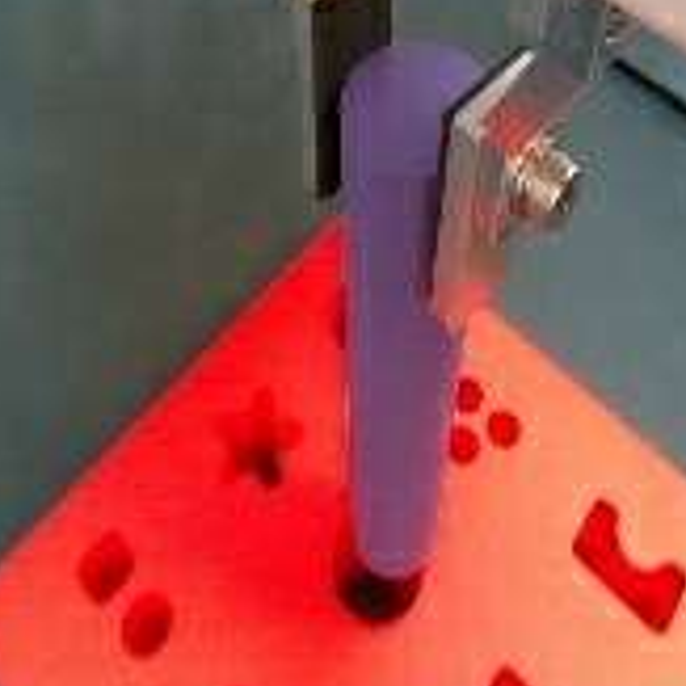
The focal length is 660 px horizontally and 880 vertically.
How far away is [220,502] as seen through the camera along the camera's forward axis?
269mm

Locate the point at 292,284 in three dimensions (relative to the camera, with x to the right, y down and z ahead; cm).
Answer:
(-2.4, -2.1, 32.3)

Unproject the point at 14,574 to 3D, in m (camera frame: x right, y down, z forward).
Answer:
(-0.126, 0.067, 0.253)

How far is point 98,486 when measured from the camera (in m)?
0.271

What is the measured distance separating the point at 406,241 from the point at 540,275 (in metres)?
0.279

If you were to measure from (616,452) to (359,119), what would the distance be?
0.657 feet

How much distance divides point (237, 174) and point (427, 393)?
199mm

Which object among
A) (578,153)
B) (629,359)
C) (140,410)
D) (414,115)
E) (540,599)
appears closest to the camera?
(414,115)

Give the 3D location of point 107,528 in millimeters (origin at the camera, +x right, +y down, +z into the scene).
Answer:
(-93, 55, 263)

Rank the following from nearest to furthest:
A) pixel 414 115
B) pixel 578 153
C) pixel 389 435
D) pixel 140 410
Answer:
pixel 414 115 → pixel 389 435 → pixel 140 410 → pixel 578 153

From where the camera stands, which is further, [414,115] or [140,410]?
[140,410]

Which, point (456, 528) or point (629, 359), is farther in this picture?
point (629, 359)

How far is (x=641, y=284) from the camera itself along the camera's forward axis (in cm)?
39.5

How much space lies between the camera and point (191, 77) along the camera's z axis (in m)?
0.328

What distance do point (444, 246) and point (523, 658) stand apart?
161mm

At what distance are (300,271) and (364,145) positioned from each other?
196mm

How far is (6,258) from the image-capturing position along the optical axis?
0.284 m

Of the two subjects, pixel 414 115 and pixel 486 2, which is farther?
pixel 486 2

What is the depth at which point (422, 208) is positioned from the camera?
13.4cm

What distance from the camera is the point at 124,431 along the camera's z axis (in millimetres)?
314

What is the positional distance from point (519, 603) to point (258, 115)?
0.729 feet

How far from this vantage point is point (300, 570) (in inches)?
10.11

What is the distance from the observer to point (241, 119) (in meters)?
0.343
